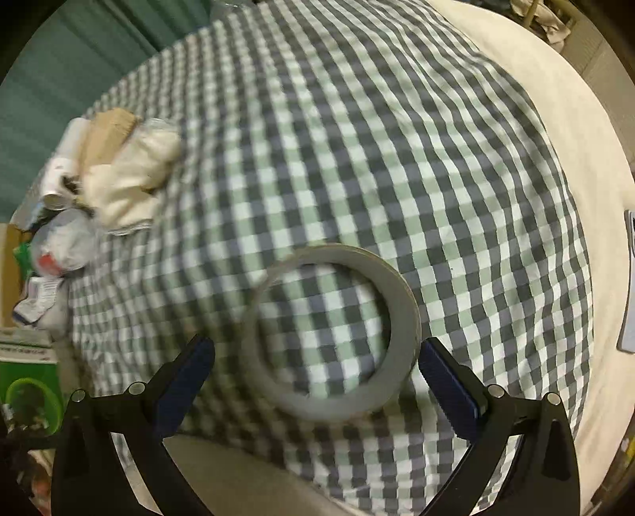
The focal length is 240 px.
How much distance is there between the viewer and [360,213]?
0.13 m

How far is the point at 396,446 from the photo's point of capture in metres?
0.12

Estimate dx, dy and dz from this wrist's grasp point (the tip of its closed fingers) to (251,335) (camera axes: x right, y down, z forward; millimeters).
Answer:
(-39, 3, 3)

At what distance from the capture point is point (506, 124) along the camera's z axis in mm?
118

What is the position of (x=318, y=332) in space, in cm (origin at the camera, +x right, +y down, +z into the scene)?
(0.0, 3.6, 13.0)

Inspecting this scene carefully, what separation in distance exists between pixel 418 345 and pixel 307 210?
0.10 meters

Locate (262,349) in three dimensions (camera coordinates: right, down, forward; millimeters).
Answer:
(-32, 47, 131)

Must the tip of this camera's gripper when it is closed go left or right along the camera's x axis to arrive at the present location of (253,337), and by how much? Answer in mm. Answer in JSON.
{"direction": "left", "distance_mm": 38}

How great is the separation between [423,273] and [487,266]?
0.04 metres

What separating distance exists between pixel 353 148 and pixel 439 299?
101 millimetres

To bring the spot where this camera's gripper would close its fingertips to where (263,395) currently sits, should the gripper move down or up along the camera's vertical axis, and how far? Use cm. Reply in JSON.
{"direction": "down", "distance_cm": 4.0}

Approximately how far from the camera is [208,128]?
151mm

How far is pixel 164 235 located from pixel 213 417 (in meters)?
0.13

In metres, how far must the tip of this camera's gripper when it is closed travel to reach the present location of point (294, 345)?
0.02

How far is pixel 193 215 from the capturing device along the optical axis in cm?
14.2

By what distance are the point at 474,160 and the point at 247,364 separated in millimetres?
191

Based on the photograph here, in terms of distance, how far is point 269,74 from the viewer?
5.79 inches

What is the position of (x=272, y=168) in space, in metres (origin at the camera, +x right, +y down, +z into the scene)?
(-0.028, -0.059, 0.138)

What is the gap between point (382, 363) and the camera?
123 mm

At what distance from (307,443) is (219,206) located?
6.24 inches

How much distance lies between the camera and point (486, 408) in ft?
0.18

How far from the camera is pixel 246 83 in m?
0.15
